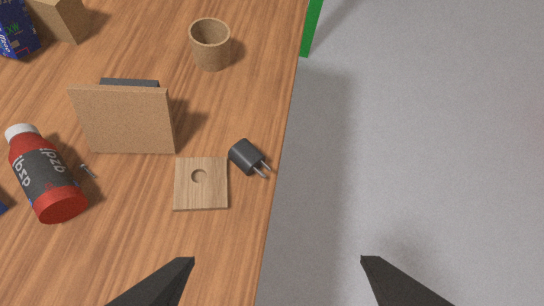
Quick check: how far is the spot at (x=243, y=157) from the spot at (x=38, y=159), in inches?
8.3 inches

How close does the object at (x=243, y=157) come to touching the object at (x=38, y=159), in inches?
6.2 inches

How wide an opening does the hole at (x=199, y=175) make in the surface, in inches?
0.7 inches

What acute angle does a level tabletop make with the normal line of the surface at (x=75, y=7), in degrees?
0°

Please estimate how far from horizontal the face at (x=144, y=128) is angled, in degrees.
67°

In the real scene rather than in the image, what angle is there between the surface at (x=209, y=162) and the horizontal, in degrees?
0°

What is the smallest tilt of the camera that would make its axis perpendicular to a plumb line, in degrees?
60°

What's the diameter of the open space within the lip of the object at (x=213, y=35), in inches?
2.0 inches

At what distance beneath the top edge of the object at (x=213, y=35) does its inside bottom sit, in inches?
1.6 inches

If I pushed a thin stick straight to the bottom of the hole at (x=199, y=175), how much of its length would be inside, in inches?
0.3 inches

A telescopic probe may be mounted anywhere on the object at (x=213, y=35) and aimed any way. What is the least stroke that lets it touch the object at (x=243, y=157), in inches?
5.2 inches

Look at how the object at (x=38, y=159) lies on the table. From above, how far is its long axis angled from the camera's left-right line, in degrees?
52°

